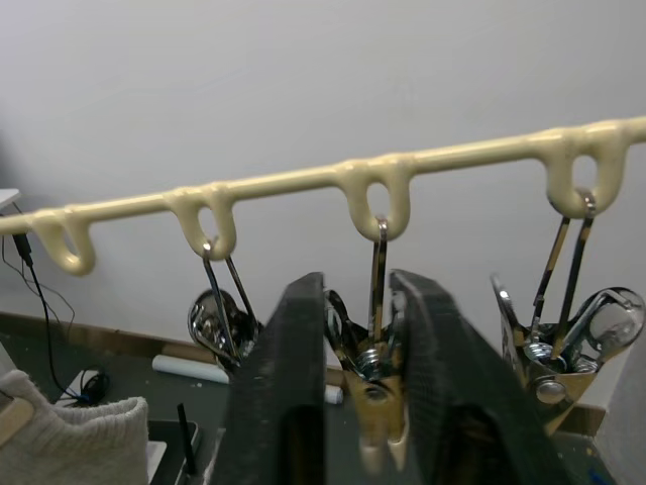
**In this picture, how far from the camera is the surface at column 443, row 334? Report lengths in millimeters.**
72 millimeters

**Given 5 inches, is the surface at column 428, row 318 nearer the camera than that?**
yes

